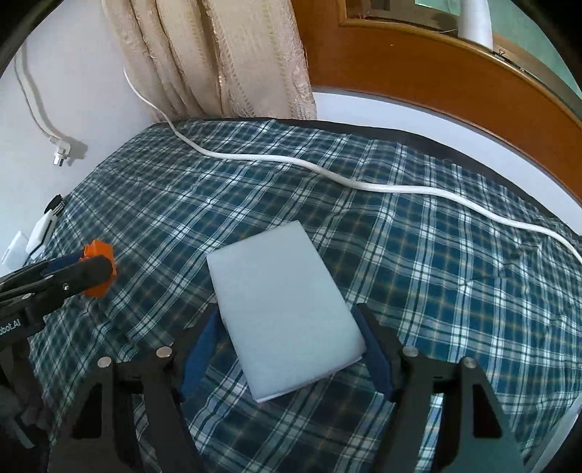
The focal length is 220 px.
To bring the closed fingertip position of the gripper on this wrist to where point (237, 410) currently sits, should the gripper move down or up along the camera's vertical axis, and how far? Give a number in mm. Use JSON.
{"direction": "down", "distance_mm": 49}

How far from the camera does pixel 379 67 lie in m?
0.198

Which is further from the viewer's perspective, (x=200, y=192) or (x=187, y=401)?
(x=200, y=192)

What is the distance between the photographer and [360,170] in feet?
0.672

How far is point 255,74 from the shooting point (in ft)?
0.793

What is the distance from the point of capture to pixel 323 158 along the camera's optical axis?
22.6 centimetres

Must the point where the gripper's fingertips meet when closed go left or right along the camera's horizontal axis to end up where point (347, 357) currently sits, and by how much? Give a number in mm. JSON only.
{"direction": "right", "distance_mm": 26}

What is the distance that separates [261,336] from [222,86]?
39.1 centimetres

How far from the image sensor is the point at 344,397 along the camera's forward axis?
95mm

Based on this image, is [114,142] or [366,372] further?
[114,142]

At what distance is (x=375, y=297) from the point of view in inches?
5.00

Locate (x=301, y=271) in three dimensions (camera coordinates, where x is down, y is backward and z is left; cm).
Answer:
(1.2, -11.4, -0.8)

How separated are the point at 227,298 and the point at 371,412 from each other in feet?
0.320

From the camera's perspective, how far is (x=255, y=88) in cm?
26.8

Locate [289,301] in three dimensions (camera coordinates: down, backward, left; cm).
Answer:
(2.5, -10.5, -0.1)

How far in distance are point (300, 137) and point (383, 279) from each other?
0.700ft

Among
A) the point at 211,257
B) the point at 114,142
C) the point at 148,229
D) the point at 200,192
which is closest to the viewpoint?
the point at 211,257

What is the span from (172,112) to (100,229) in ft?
1.042

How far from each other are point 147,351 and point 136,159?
0.347 metres

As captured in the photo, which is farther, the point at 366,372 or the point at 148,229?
the point at 148,229

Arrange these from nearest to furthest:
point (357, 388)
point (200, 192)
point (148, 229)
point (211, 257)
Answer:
point (357, 388)
point (211, 257)
point (148, 229)
point (200, 192)

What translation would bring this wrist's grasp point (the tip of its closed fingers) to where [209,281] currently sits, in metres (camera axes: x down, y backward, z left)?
(-0.014, -0.018, 0.055)

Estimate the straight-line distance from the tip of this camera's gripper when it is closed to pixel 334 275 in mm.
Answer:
36

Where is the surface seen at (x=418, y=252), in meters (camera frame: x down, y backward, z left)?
(0.002, -0.141, -0.095)

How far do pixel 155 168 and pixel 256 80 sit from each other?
7.65 inches

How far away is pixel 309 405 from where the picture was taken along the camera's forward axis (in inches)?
3.71

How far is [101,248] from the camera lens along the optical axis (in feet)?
0.416
